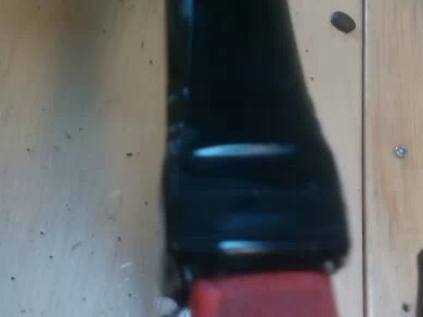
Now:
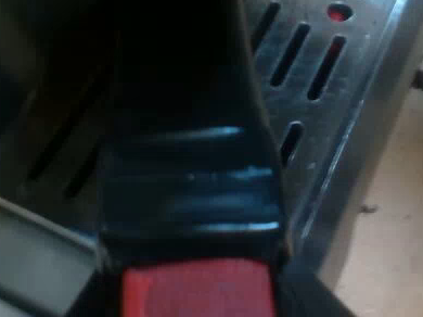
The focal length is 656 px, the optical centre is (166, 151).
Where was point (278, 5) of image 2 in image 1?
out of view
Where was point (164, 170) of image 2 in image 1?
moved
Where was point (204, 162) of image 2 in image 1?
moved
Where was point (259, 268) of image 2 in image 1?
on the gripper
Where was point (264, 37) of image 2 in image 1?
out of view
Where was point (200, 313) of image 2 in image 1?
moved
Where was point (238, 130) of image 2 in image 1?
moved
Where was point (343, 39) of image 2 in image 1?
out of view
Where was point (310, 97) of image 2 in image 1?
out of view
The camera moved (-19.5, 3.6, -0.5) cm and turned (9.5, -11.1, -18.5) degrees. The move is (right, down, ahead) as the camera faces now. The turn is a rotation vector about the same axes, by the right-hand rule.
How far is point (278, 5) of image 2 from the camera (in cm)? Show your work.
Same point in image 1: out of view, so can't triangulate
Estimated depth ≈ 28.5 cm
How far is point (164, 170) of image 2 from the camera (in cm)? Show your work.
Same point in image 1: it moved, so can't triangulate
Estimated depth ≈ 9.3 cm
